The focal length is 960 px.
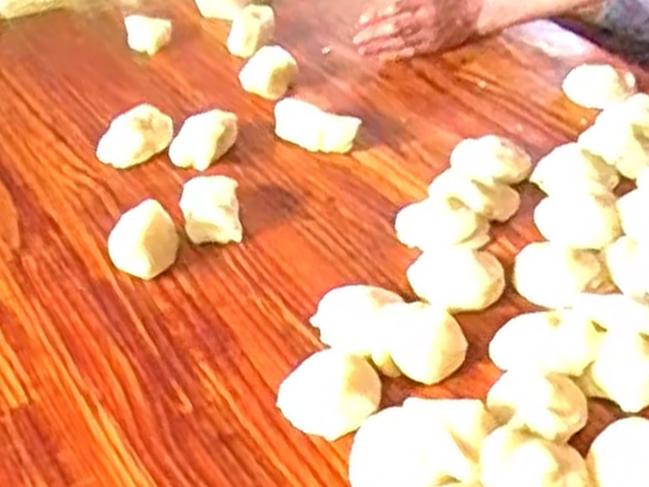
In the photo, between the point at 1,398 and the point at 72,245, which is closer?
the point at 1,398

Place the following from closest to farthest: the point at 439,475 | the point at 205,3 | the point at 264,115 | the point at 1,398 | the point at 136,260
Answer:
the point at 439,475 → the point at 1,398 → the point at 136,260 → the point at 264,115 → the point at 205,3

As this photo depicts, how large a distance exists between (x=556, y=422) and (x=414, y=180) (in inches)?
14.01

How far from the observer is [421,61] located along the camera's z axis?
124.5 cm

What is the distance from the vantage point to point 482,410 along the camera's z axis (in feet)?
2.381

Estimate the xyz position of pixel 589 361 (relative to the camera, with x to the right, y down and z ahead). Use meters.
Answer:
(0.219, 0.097, 0.793)

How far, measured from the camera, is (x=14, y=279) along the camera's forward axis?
93.7cm

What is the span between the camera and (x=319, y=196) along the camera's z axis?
102.8 cm

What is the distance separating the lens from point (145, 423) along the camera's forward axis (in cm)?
76.0

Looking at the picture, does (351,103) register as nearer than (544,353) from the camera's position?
No

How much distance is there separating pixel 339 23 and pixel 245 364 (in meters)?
0.737

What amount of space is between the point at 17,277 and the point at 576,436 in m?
0.543

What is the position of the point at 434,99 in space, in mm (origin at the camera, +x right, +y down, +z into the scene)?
(132, -172, 1157)

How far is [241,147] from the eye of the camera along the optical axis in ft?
3.684

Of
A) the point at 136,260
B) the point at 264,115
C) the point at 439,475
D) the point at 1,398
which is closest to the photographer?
the point at 439,475

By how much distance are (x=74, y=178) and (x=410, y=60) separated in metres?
0.464

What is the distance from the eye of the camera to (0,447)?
0.763m

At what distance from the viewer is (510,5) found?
1.270 metres

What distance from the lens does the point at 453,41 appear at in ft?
4.201

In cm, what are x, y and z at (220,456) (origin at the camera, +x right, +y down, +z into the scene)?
(-8.1, 16.5, 74.3)

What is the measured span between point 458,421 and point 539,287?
0.225m

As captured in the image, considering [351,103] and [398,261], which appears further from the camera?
[351,103]

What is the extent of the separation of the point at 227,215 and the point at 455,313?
0.810 ft
